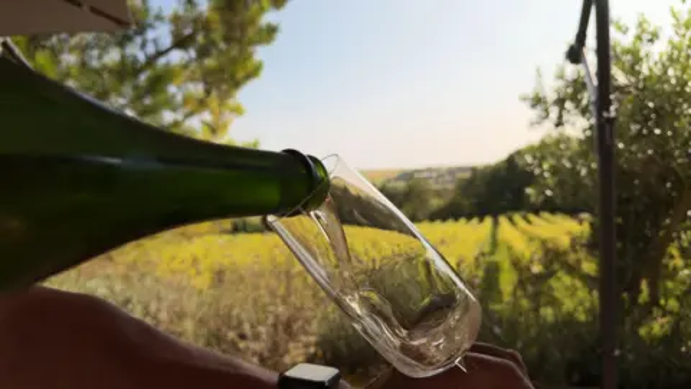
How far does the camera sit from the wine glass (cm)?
62.2
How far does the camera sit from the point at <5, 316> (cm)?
73.5
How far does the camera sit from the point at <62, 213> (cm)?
53.9
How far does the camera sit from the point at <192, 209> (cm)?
58.1
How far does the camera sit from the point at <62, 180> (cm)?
52.9
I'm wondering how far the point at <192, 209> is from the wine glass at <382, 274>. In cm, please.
10.3
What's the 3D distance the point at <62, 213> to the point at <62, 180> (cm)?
1.7
